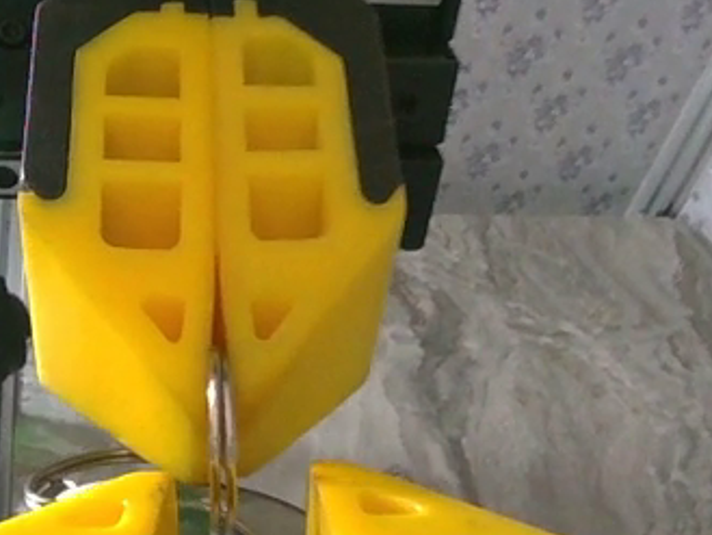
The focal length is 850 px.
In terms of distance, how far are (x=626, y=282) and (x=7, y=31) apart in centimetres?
82.6

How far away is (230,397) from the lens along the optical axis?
0.10 meters

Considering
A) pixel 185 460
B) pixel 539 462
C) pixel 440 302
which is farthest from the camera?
pixel 440 302

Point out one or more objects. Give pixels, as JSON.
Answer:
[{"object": "thin metal keyring", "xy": [226, 414]}]

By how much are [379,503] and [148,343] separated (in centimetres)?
3.2

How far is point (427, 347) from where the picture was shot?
75.5 centimetres

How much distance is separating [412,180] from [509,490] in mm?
531

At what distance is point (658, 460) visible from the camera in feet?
2.38

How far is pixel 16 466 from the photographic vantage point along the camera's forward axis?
1.854ft

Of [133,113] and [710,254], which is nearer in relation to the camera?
[133,113]

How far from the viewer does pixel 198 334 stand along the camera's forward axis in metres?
0.10

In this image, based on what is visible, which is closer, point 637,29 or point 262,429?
point 262,429

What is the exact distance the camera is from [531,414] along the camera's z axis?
2.379 ft

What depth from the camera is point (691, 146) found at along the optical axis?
1000 millimetres

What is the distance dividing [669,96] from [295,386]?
3.114 ft

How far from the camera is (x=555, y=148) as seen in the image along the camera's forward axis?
3.193 feet

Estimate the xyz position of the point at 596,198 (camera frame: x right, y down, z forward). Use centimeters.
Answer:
(28.1, -8.4, 104.8)

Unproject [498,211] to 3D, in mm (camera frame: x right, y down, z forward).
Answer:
(164, -67, 1018)
